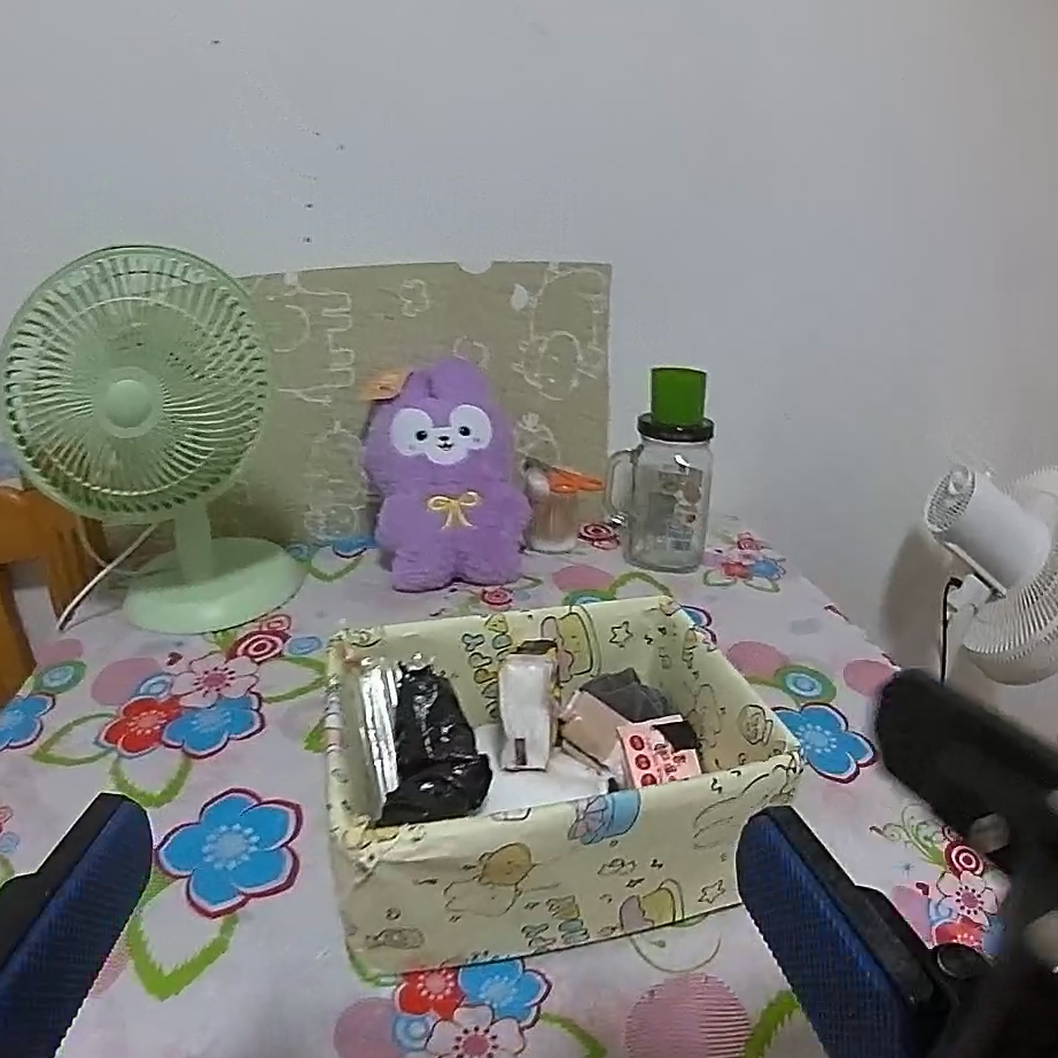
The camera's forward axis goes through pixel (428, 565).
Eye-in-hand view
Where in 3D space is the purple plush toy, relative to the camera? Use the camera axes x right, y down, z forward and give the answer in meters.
(-0.003, -0.129, 0.617)
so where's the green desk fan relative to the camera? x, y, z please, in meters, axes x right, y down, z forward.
(-0.212, -0.146, 0.437)
